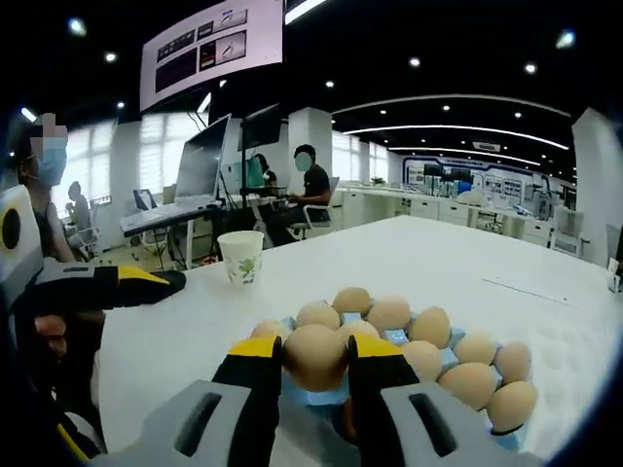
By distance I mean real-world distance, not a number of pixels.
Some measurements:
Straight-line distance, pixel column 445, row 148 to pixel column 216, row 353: 6.867 m.
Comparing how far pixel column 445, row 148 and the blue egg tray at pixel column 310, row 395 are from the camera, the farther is pixel column 445, row 148.
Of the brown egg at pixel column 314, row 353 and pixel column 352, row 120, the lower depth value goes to the brown egg at pixel column 314, row 353.
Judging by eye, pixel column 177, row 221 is 0.394 m from the camera.
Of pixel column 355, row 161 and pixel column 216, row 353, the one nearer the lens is pixel column 216, row 353.
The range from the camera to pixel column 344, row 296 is 0.209 m.
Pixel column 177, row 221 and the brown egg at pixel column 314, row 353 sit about 0.448 m from each other.
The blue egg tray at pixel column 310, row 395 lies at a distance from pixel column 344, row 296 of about 0.111 m.
